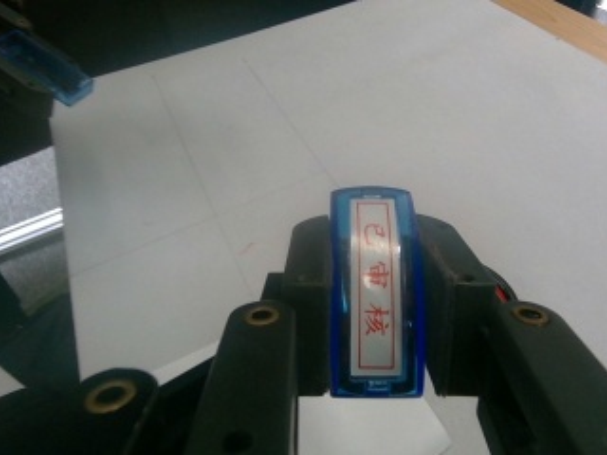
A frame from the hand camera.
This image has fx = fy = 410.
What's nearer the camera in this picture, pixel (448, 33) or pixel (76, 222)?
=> pixel (76, 222)
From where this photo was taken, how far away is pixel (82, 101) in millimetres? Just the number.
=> 430
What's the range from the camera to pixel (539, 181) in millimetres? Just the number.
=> 295
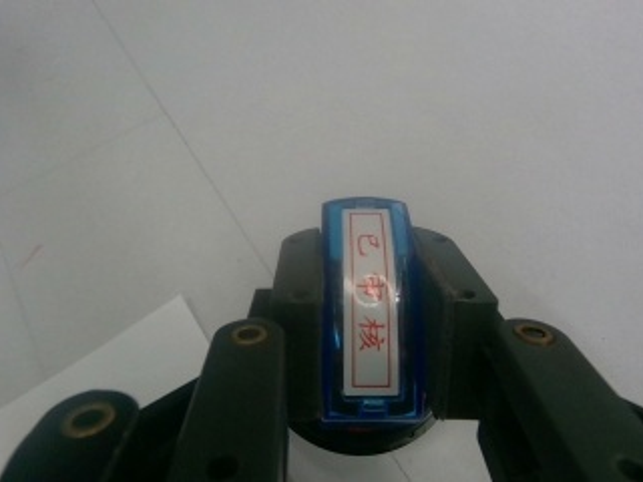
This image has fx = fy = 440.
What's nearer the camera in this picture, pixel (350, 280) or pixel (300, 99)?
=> pixel (350, 280)
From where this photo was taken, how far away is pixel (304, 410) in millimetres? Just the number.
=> 79
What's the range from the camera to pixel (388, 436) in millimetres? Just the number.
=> 134
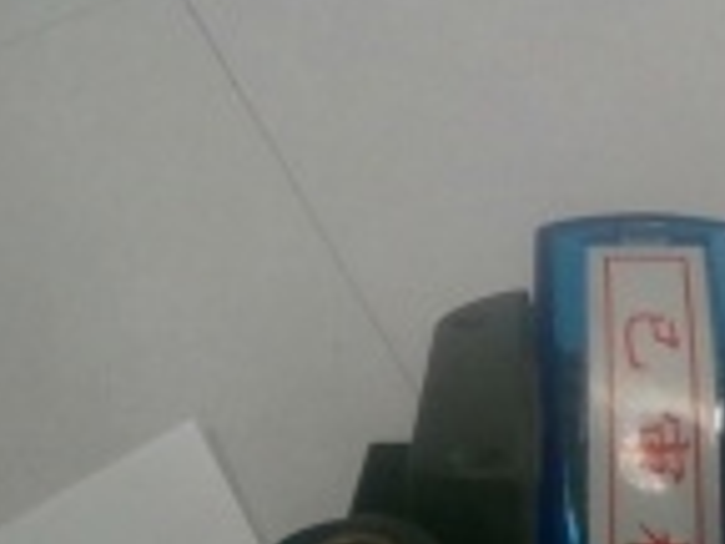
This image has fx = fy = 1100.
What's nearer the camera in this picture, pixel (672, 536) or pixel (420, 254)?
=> pixel (672, 536)
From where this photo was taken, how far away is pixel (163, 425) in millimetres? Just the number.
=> 190
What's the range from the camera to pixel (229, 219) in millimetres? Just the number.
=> 208
